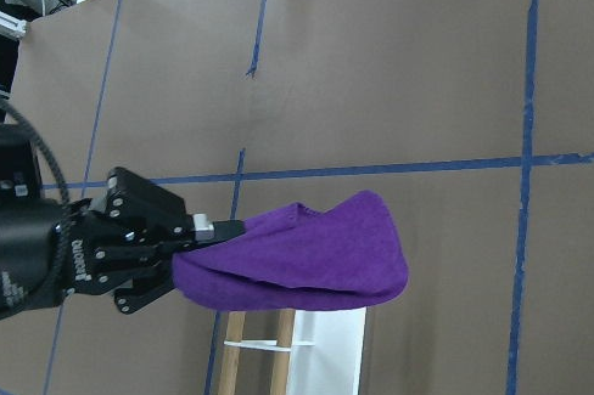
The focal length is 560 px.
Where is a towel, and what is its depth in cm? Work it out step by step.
Pixel: (307, 259)
Edges: (175, 282), (399, 242)
Span in the image = √((399 − 175)² + (282 − 242)²) = 228 px
Real span ≈ 17.2 cm
Distance = focal length × real span / span in the image = 560 × 17.2 / 228 = 42.2 cm
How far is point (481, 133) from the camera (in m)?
0.590
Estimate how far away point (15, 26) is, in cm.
131.7
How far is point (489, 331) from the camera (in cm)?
54.5
